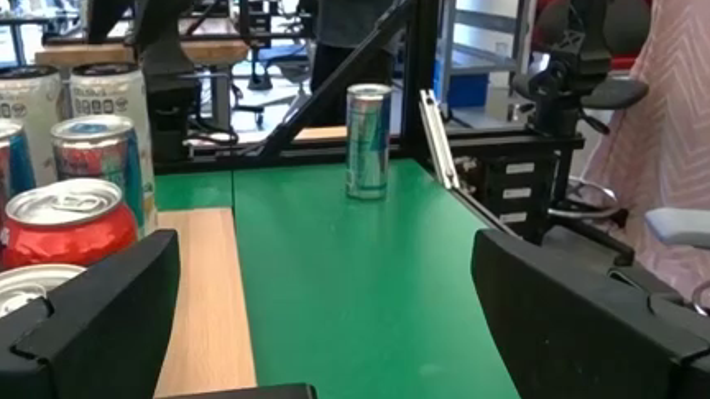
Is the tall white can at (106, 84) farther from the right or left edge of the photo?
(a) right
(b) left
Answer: a
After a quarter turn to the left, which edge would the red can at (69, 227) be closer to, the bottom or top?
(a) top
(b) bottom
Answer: b
